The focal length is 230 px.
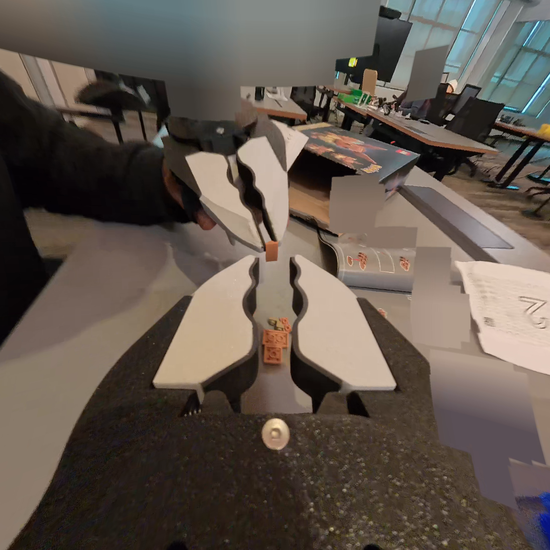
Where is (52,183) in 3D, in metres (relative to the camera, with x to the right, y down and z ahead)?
(-0.249, -0.102, 0.258)

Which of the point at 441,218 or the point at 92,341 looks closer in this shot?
the point at 92,341

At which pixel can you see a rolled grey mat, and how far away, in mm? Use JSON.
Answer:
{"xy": [375, 267], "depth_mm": 263}

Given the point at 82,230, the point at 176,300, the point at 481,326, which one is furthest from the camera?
the point at 82,230

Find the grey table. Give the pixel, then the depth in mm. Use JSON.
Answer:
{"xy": [119, 282], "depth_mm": 236}

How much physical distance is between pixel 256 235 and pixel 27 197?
0.303 m

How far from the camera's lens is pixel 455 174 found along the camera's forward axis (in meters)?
3.864

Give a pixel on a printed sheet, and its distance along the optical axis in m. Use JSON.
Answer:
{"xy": [506, 312], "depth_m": 0.276}

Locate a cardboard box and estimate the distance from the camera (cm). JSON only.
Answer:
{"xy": [357, 160], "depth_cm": 41.1}

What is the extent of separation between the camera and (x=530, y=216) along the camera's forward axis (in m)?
2.967

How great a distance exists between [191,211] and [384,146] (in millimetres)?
521

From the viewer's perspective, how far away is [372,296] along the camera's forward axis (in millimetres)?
272

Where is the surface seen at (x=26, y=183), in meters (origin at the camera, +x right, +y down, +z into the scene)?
(-0.271, -0.100, 0.252)

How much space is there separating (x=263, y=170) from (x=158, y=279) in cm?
16.4

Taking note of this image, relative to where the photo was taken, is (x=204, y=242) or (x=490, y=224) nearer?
(x=204, y=242)

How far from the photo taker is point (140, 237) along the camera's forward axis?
0.959 feet

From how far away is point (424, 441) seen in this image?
0.172 feet

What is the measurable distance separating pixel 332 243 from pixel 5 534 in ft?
1.063

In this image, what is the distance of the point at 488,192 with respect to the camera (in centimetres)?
341.8

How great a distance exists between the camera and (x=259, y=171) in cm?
16.4

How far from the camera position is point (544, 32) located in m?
4.518
